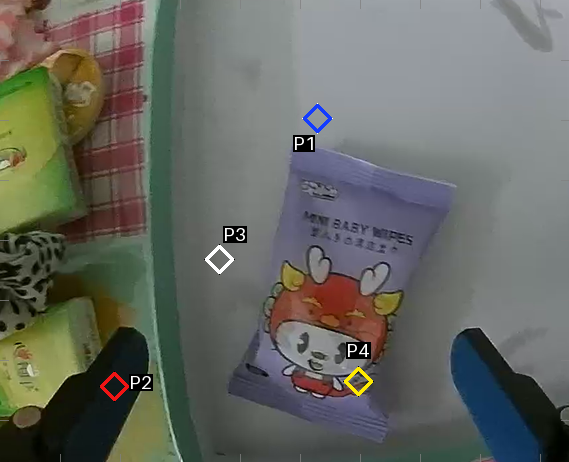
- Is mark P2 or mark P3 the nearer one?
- Mark P2
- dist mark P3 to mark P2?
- 80mm
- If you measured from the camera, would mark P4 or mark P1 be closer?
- Mark P4
